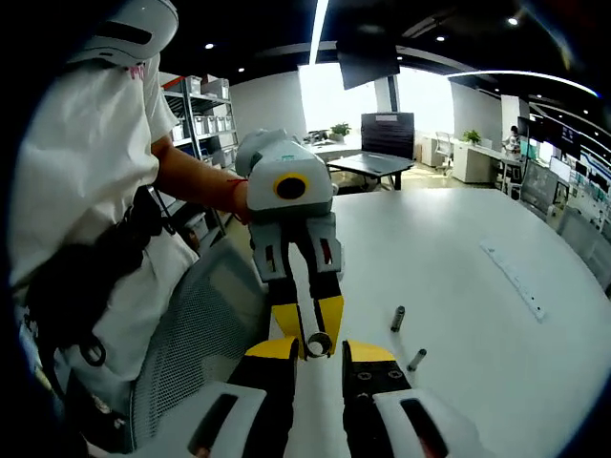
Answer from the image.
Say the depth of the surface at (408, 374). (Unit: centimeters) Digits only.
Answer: 23.6
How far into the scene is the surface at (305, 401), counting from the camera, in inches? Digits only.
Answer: 8.9
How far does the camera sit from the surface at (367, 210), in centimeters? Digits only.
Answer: 68.3
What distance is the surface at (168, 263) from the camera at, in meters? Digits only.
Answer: 0.221
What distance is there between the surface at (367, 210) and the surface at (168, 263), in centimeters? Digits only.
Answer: 61.5
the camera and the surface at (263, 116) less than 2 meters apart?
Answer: nope
